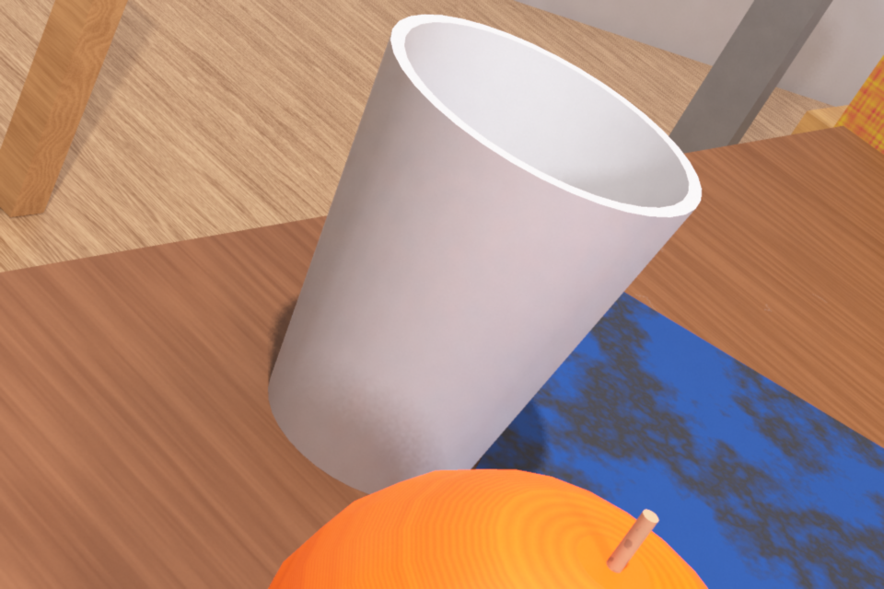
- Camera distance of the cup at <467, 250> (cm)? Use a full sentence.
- Measured from the camera, the cup at <467, 250> is 27.6 centimetres away.
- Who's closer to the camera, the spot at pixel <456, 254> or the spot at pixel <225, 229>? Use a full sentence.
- Measured from the camera, the closer of the spot at pixel <456, 254> and the spot at pixel <225, 229> is the spot at pixel <456, 254>.
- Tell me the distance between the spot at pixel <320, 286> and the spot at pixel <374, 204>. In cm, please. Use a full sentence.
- A string stretched from the spot at pixel <320, 286> to the spot at pixel <374, 204> would measure 2.8 centimetres.
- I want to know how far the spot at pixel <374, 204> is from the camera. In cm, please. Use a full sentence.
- From the lens, the spot at pixel <374, 204> is about 28.6 centimetres away.
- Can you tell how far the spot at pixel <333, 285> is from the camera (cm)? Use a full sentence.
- Along the camera's viewing axis, the spot at pixel <333, 285> is 30.0 centimetres out.
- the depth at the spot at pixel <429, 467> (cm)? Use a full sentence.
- The camera sees the spot at pixel <429, 467> at a depth of 31.3 centimetres.
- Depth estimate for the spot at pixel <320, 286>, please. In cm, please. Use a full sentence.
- The range from the camera to the spot at pixel <320, 286> is 30.5 centimetres.
